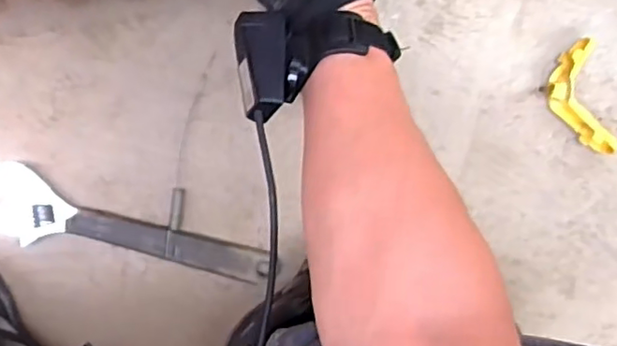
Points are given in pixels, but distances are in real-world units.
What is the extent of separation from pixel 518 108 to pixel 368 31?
30.6 cm

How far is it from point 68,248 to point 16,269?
0.054 meters

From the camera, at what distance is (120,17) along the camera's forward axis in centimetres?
58.8

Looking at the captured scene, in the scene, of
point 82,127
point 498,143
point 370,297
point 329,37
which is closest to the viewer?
point 370,297

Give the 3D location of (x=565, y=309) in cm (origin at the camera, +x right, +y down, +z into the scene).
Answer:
(28.1, 15.0, 66.4)

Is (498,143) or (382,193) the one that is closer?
(382,193)

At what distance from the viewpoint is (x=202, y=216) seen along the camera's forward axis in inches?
24.03

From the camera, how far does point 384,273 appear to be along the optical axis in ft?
0.953

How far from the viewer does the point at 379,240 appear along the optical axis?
11.81 inches

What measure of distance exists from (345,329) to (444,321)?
4.7cm

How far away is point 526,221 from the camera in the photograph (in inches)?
25.79

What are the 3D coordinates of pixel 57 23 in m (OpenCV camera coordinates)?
(-0.240, -0.143, 0.579)

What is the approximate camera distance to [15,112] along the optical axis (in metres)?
0.580

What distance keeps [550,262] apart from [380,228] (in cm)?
42.1

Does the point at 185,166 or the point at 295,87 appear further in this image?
the point at 185,166

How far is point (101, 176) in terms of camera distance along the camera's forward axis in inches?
23.67

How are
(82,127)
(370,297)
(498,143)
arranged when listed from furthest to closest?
(498,143) → (82,127) → (370,297)

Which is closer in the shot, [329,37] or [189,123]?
[329,37]

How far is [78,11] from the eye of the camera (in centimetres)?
58.2

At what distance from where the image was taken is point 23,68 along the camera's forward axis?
1.902 ft

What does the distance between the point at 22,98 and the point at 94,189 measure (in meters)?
0.109

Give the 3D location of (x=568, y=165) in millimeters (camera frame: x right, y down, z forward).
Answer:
(277, -7, 653)

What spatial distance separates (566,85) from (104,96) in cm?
46.1
